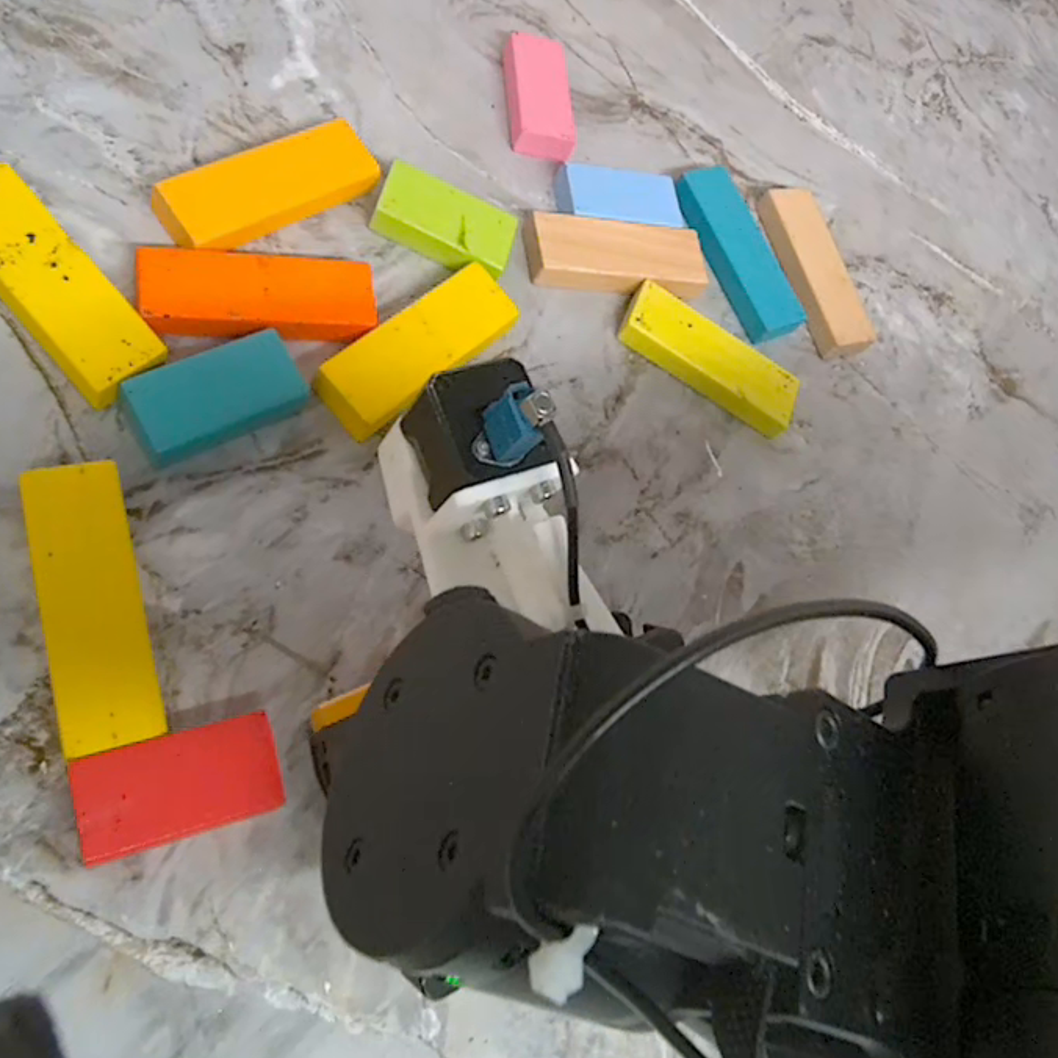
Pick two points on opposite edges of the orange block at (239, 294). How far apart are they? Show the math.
Physical span: about 8.7 cm
Opposite edges: (136, 290), (374, 301)
Span in the image = sqrt((374 - 136)^2 + (301 - 290)^2) = 238 px
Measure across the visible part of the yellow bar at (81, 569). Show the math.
Physical span: about 8.7 cm
Opposite edges: (62, 469), (116, 747)
Span in the image = sqrt((116 - 62)^2 + (747 - 469)^2) = 283 px
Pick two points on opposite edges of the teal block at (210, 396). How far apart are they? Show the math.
Physical span: about 6.1 cm
Opposite edges: (131, 428), (294, 363)
Span in the image = sqrt((294 - 131)^2 + (428 - 363)^2) = 175 px
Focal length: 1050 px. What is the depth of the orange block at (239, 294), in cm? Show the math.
Depth = focal length * physical span / span in the image = 1050 * 8.7 / 238 = 38.4 cm
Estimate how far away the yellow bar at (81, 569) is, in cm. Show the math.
Depth = focal length * physical span / span in the image = 1050 * 8.7 / 283 = 32.3 cm
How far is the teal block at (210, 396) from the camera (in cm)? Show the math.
Depth = focal length * physical span / span in the image = 1050 * 6.1 / 175 = 36.6 cm
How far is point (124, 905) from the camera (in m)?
0.321
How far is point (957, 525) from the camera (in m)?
0.530
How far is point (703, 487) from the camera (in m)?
0.474
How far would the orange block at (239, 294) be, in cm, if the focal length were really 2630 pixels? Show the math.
Depth = focal length * physical span / span in the image = 2630 * 8.7 / 238 = 96.1 cm
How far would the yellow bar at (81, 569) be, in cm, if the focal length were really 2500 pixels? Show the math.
Depth = focal length * physical span / span in the image = 2500 * 8.7 / 283 = 76.9 cm
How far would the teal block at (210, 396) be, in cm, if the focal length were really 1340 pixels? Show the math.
Depth = focal length * physical span / span in the image = 1340 * 6.1 / 175 = 46.7 cm
